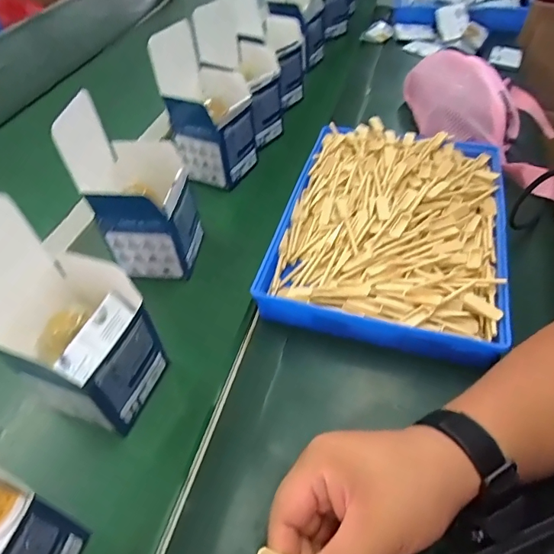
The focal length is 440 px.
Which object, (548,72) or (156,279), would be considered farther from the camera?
(548,72)

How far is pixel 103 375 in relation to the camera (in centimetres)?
32.4

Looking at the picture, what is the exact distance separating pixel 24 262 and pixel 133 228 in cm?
12.0

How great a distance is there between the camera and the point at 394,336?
39.4 centimetres

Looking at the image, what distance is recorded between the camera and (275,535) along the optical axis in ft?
0.82

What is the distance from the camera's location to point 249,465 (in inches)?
13.81

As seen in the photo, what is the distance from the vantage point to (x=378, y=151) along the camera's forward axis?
21.64 inches

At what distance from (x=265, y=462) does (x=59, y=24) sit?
1.13 m

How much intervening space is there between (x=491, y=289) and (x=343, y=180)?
20.6 cm

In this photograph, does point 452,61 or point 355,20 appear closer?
point 452,61

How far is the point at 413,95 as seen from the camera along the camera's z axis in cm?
69.0

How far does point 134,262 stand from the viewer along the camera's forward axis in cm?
47.6

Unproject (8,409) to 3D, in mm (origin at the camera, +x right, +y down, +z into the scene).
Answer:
(-239, 118, 387)

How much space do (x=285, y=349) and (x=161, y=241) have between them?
6.66 inches

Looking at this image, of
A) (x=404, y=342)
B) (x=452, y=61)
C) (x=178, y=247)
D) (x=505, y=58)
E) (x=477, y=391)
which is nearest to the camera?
(x=477, y=391)

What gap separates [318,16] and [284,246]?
1.959 feet

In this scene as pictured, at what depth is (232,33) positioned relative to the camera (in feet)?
2.07

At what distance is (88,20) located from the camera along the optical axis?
1057mm

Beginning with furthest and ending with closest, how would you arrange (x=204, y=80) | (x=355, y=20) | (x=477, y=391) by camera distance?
(x=355, y=20) → (x=204, y=80) → (x=477, y=391)

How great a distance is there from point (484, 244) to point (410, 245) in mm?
77

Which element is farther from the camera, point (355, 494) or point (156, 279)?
point (156, 279)

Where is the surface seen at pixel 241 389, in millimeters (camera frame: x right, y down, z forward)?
(-32, 102, 394)

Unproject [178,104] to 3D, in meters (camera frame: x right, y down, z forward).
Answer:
(-0.117, -0.206, 0.518)
